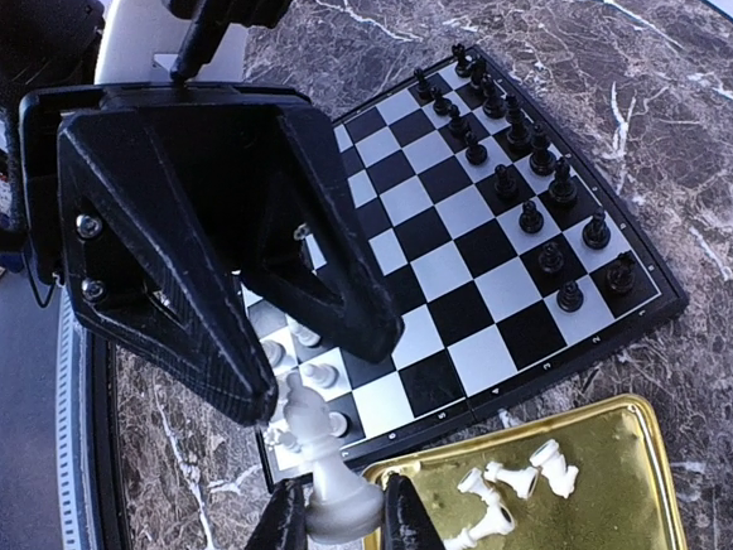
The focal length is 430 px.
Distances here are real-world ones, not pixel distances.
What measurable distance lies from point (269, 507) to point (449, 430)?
17.1 cm

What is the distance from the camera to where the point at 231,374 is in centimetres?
7.9

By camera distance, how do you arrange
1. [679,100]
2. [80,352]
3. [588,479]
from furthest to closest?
1. [80,352]
2. [679,100]
3. [588,479]

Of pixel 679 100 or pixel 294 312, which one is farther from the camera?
pixel 679 100

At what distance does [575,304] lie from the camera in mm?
223

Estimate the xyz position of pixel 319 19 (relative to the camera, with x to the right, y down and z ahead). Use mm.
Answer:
(-58, -338, 502)

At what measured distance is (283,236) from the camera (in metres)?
0.144

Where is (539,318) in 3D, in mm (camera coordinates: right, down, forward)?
(99, 25, 233)

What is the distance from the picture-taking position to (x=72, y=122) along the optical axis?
79 mm

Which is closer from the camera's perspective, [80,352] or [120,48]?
[120,48]

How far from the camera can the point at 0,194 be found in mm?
583

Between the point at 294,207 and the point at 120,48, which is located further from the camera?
the point at 294,207

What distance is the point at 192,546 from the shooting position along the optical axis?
0.894ft

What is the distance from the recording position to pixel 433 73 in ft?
1.146

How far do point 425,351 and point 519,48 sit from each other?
0.288 meters

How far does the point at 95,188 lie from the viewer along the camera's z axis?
0.271 ft

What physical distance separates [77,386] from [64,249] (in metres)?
0.409

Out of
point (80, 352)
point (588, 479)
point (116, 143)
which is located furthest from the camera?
point (80, 352)

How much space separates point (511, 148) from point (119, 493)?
0.443 meters

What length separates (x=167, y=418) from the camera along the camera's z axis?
33.4 centimetres

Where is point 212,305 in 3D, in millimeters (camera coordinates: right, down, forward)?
(-30, 6, 80)

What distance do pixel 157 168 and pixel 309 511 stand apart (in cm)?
8.2

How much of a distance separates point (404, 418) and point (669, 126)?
282 mm
